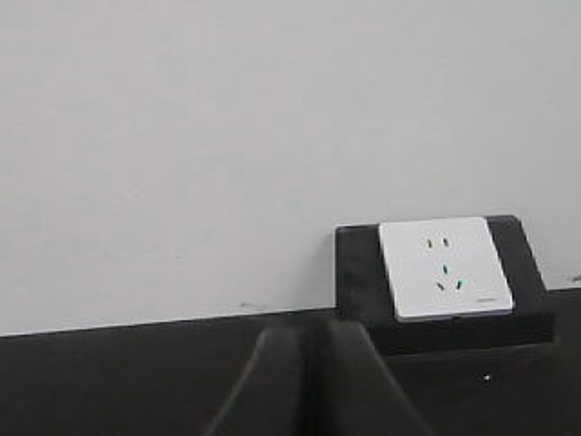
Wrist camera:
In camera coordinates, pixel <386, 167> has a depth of 69.3cm.
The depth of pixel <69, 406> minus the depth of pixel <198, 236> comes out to -10.3cm.
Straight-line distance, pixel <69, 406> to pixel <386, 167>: 28.9cm.
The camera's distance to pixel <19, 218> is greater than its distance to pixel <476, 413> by 11.7cm.
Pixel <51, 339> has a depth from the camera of 69.8cm.
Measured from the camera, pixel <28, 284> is 69.6cm away.
